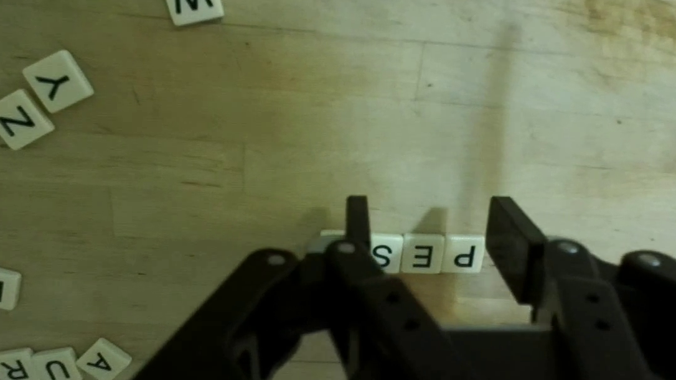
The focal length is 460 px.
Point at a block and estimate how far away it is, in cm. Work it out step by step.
Position in the image: (105, 360)
Edges: (88, 349), (119, 373)
Size in the image = √((119 - 88)² + (373 - 349)²) = 39 px
Physical size ≈ 1.9 cm
Distance = focal length × physical size / size in the image = 460 × 1.9 / 39 = 22.4 cm
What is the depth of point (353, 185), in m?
0.20
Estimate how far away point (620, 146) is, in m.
0.20
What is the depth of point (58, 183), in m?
0.19
